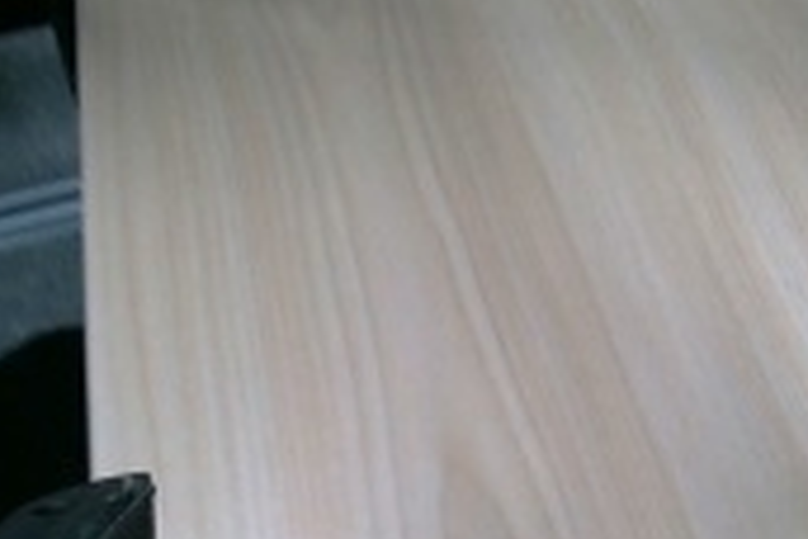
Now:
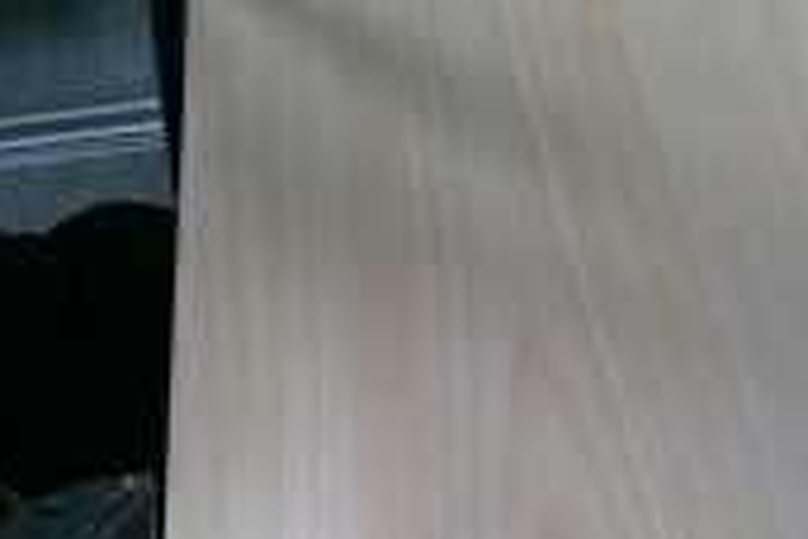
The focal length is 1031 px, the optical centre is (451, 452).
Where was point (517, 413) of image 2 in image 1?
[444, 518]
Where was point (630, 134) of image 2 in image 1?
[532, 206]
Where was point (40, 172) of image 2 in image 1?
out of view
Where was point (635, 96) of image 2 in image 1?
[534, 165]
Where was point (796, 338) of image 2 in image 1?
[719, 402]
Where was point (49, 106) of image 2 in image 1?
out of view
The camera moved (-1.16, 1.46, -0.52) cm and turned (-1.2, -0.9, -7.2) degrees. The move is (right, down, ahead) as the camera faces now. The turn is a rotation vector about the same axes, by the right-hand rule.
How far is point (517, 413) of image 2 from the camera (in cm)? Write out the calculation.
Same point in image 1: (444, 518)
Lens distortion: small
Corrected for the turn = (444, 518) rotated by (1.2, 0.9, 7.2) degrees = (453, 496)
Shift in y = 496 - 413 = 83 px
Pixels from centre = 496 - 452 = 44 px
Depth = (focal length * move down - pixels from centre * move ahead) / shift = (1031 * 1.46 - 44 * (-0.52)) / 83 = (1505.26 - (-22.88)) / 83 = 1528.14 / 83 = 18.4 cm
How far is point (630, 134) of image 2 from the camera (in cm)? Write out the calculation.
Same point in image 1: (532, 206)
Lens distortion: small
Corrected for the turn = (532, 206) rotated by (1.2, 0.9, 7.2) degrees = (581, 196)
Shift in y = 196 - 134 = 62 px
Pixels from centre = 196 - 452 = -256 px
Depth = (focal length * move down - pixels from centre * move ahead) / shift = (1031 * 1.46 - (-256) * (-0.52)) / 62 = (1505.26 - 133.12) / 62 = 1372.14 / 62 = 22.1 cm
